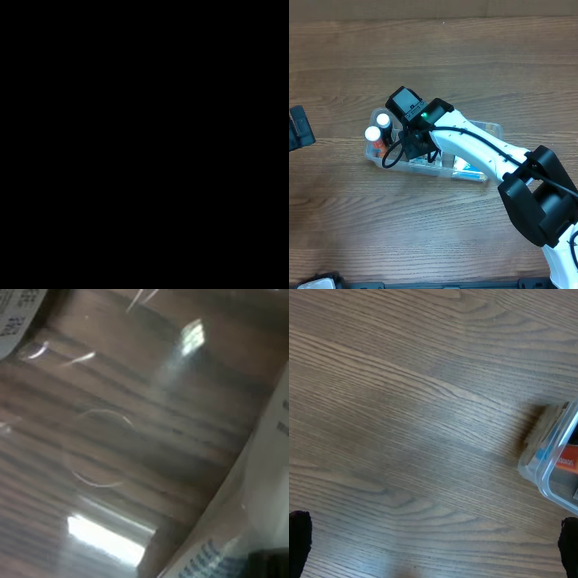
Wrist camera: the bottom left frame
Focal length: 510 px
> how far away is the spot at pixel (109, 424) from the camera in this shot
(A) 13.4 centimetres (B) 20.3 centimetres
(A)
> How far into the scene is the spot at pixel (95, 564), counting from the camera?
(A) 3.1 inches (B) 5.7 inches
(B)
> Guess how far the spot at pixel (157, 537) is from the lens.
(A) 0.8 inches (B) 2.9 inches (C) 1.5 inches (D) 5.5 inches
(D)
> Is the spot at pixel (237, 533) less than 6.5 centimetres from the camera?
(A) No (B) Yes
(A)
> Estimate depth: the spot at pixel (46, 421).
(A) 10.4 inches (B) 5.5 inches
(B)
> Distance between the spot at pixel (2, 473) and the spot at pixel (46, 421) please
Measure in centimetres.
1.9 centimetres
